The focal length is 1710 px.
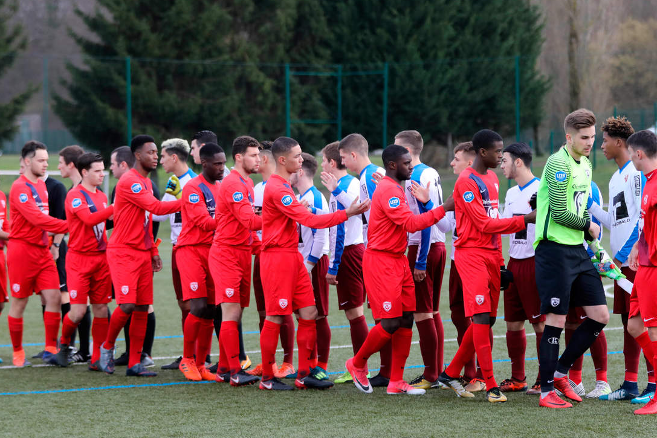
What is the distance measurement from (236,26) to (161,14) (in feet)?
18.7

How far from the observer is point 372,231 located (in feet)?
43.1

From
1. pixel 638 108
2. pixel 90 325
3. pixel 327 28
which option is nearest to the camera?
pixel 90 325

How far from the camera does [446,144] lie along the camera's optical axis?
2304 inches

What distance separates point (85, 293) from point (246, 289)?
195cm

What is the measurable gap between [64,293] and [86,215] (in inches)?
82.1

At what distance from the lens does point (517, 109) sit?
44930 mm

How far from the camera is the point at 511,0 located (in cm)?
6229

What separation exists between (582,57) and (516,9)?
3.47m

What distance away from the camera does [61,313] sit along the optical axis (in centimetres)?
1797

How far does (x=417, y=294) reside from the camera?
44.7 feet

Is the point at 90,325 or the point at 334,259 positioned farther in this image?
the point at 90,325

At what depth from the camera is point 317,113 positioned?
5390 centimetres

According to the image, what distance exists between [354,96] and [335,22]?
25.9ft

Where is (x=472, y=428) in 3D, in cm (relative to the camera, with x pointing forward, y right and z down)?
(1121, 94, 137)

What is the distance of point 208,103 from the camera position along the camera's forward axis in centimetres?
5193

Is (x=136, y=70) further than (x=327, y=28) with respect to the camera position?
No

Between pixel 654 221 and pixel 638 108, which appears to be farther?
pixel 638 108

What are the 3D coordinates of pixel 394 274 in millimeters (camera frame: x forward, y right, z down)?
(12939, 499, 422)

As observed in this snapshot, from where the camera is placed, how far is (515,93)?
48.5 m

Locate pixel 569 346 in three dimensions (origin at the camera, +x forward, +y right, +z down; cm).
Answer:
(1240, 175, 93)

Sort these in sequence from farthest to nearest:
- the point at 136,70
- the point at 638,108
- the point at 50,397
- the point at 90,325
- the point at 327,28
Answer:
the point at 638,108 > the point at 327,28 > the point at 136,70 > the point at 90,325 > the point at 50,397

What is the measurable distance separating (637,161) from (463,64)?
147 feet
